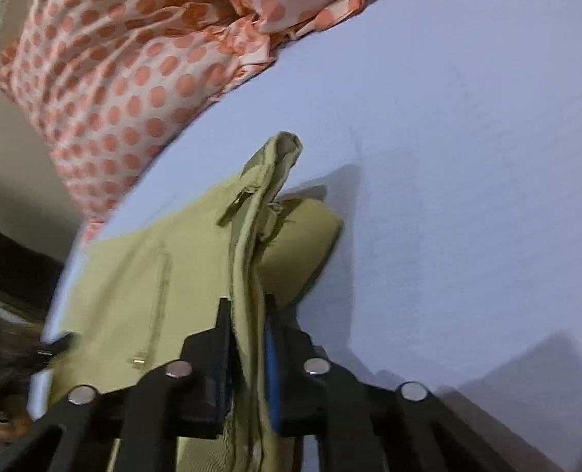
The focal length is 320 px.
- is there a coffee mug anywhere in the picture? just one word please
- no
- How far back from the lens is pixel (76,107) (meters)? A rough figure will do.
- Around 0.38 metres.
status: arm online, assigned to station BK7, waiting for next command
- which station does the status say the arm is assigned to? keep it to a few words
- station BK7
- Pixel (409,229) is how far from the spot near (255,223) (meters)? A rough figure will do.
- It's about 0.06 metres.
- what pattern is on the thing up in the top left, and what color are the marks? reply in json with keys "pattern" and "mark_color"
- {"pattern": "polka dots", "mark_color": "reddish orange"}
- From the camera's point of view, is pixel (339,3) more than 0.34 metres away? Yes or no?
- No
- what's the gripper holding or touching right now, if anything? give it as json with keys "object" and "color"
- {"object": "cloth", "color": "olive green"}
